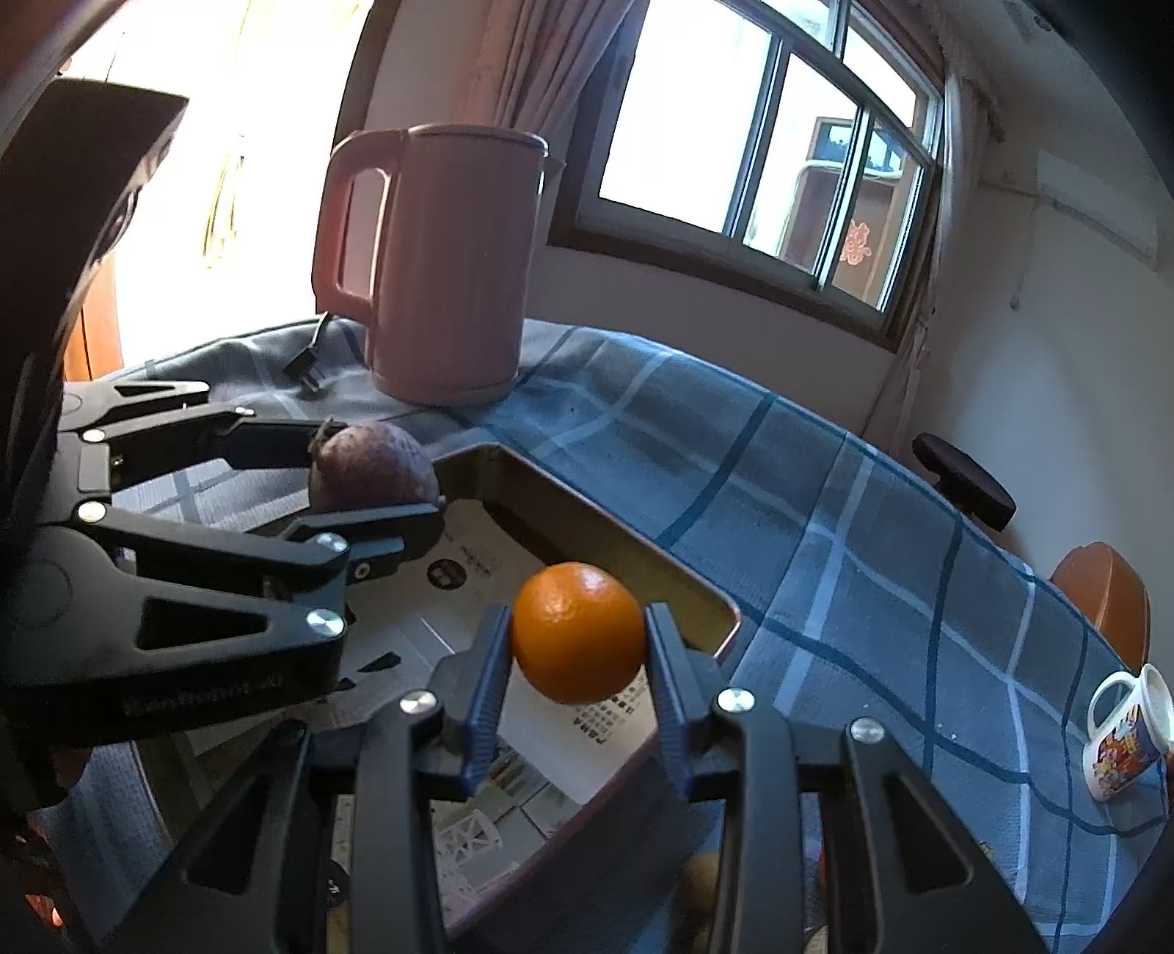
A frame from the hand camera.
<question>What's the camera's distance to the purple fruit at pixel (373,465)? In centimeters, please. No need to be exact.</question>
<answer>about 13 centimeters</answer>
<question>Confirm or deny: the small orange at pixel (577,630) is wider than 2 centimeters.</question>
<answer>yes</answer>
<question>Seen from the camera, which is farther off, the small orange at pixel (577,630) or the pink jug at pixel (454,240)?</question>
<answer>the pink jug</answer>
